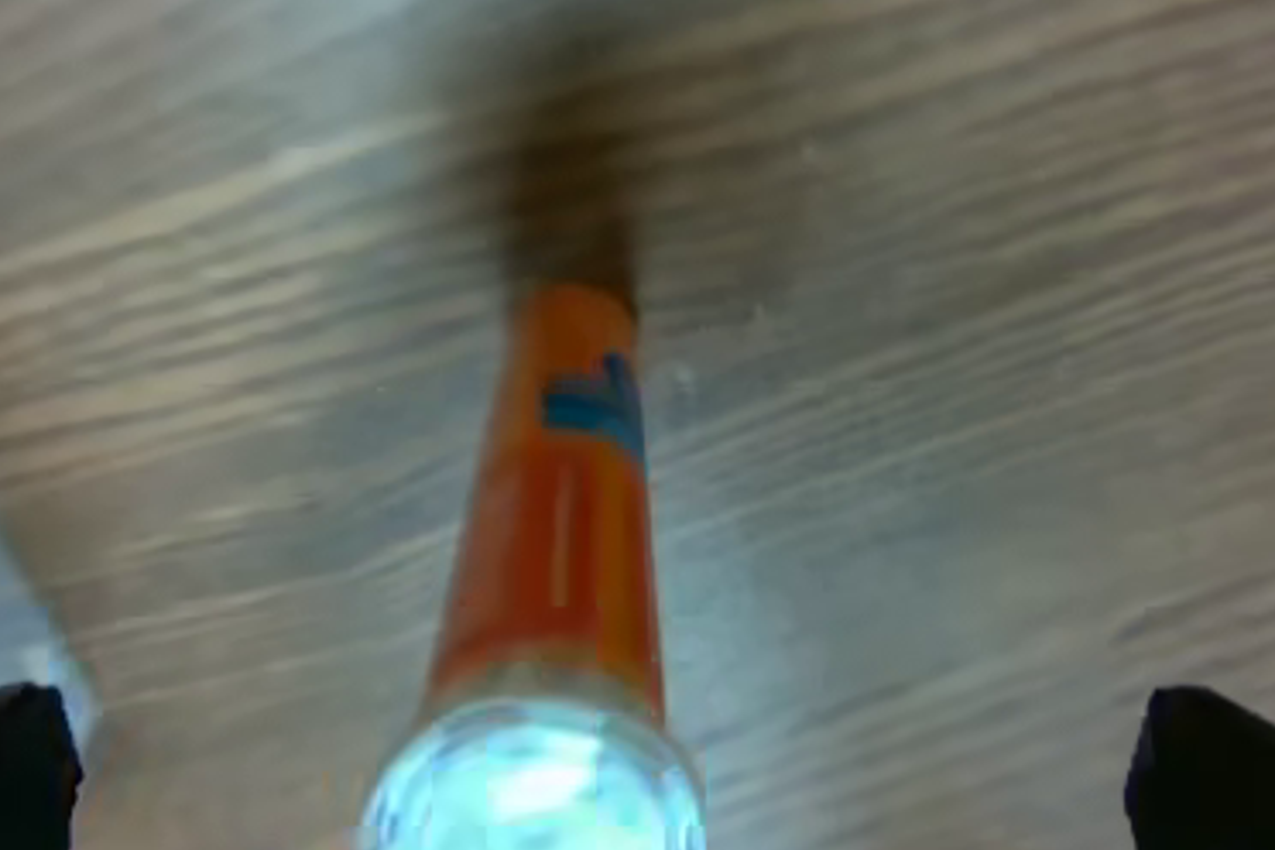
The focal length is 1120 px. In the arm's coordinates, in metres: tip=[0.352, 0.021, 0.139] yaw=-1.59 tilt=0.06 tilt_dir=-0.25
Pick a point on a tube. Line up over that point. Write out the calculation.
Tube: at (570, 536)
Spot straight below the gripper: (581, 258)
Gap right in the picture: about -0.002 m
Gap up in the picture: about -0.007 m
Picture right, in the arm's axes = (cos(yaw), sin(yaw)) = (cos(-1.59), sin(-1.59)) = (-0.019, -1.000)
Picture up, in the arm's axes = (-sin(yaw), cos(yaw)) = (1.000, -0.019)
Move = gap right * picture right + gap up * picture up = -0.002 * (-0.019, -1.000) + (-0.007) * (1.000, -0.019) = (-0.007, 0.002) m
Goal = tip + move = (0.352, 0.021) + (-0.007, 0.002) = (0.345, 0.023) m
Length of the move = sqrt((-0.007)^2 + 0.002^2) = 0.007 m
Lined up already (within 0.02 m)? 0.007 < 0.02, so yes
